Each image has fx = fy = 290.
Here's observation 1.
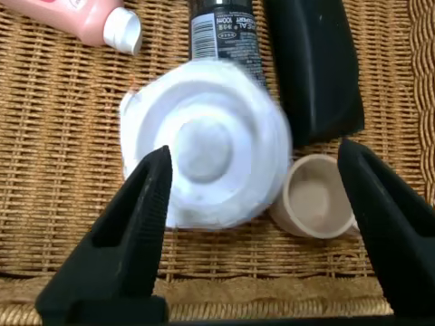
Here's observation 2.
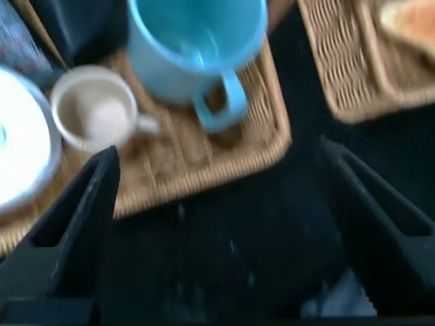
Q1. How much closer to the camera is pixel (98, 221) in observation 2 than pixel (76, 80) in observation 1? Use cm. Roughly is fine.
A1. 13

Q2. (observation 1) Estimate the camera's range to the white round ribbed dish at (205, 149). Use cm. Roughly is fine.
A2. 17

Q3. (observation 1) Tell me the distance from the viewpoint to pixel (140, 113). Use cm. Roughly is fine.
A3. 16

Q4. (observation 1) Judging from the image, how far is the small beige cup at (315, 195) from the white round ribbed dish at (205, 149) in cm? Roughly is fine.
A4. 10

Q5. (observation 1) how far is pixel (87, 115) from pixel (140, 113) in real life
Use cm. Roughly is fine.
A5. 8

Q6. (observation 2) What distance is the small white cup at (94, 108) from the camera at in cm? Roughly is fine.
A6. 22

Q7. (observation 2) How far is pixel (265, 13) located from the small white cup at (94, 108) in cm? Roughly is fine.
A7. 14

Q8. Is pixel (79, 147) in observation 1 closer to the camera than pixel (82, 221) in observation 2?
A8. No.

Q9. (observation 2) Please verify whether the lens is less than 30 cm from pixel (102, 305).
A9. Yes.

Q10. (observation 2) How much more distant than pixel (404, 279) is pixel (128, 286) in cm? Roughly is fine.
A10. 16

